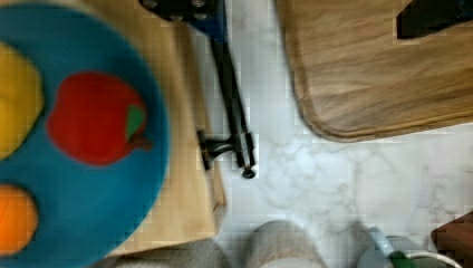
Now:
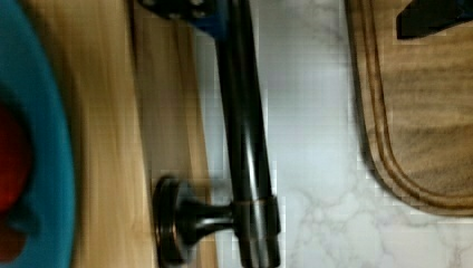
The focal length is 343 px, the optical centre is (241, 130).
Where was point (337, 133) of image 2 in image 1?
[284, 103]
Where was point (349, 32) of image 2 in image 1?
[284, 45]
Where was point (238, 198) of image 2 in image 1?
[232, 133]
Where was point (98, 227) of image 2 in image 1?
[173, 144]
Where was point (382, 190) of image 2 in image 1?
[312, 135]
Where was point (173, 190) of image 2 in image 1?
[200, 132]
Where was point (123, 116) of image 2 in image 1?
[179, 94]
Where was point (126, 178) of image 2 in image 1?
[183, 121]
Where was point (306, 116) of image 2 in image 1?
[265, 95]
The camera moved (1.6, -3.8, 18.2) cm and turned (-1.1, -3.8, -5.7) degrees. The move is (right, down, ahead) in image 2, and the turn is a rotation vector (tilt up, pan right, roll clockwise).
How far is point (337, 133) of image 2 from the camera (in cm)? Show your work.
Match in image 1: (284, 103)
Lens distortion: small
With the camera's turn undone = (284, 103) rotated by (1.1, 3.8, 5.7) degrees = (310, 102)
Disparity in y = 102 - 133 = -31 px
Pixels from centre = 102 - 130 = -28 px
Depth = (focal length × move down - pixels from centre × move ahead) / disparity = (343 × (-3.8) - (-28) × 18.2) / (-31) = (-1303.4 - (-509.6)) / (-31) = -793.8 / (-31) = 25.6 cm
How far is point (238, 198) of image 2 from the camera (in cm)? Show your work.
Match in image 1: (232, 133)
Lens distortion: small
With the camera's turn undone = (232, 133) rotated by (1.1, 3.8, 5.7) degrees = (255, 127)
Disparity in y = 127 - 198 = -71 px
Pixels from centre = 127 - 130 = -3 px
Depth = (focal length × move down - pixels from centre × move ahead) / disparity = (343 × (-3.8) - (-3) × 18.2) / (-71) = (-1303.4 - (-54.6)) / (-71) = -1248.8 / (-71) = 17.6 cm
